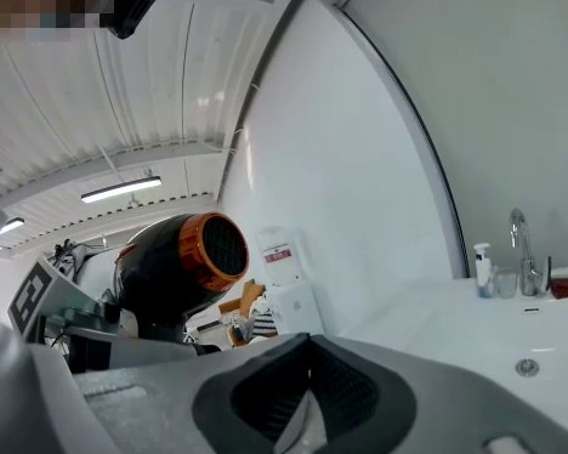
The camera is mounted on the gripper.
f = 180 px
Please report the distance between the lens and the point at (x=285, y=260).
1.39 m
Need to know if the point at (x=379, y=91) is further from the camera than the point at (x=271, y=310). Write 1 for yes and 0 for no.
0
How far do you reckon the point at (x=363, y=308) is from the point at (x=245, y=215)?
2.17 m
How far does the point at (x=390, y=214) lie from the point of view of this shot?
0.73 m
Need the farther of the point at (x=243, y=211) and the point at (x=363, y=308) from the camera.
the point at (x=243, y=211)
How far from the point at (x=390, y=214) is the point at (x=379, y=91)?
0.56 m
